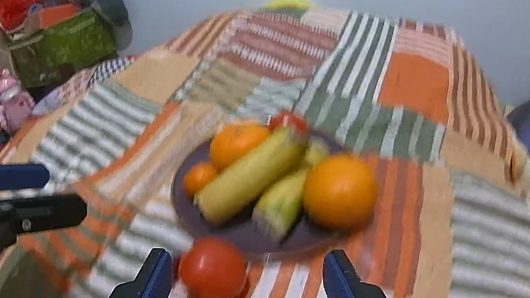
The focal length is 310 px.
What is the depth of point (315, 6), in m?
1.146
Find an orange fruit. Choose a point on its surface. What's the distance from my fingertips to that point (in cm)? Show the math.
Where the fingertips would meet: at (248, 266), depth: about 12.9 cm
Orange fruit: at (339, 193), depth: about 23.3 cm
Forward = object depth - fingertip depth = 23.3 - 12.9 = 10.4 cm
Right of the fingertips: about 7.2 cm
Down from the fingertips: about -2.7 cm
Distance = sqrt(forward^2 + right^2 + down^2) = sqrt(10.4^2 + 7.2^2 + (-2.7)^2) = 12.9 cm
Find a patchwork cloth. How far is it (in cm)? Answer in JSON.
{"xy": [460, 247], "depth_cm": 23.0}
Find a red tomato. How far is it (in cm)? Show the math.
Position in the image: (214, 266)
Edges: (189, 249), (240, 293)
Span in pixels = sqrt((240 - 189)^2 + (293 - 249)^2) = 67 px
True span: about 4.8 cm
Distance = focal length * true span / span in pixels = 310 * 4.8 / 67 = 22.2 cm
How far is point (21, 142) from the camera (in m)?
0.368
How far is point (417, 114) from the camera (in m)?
0.387
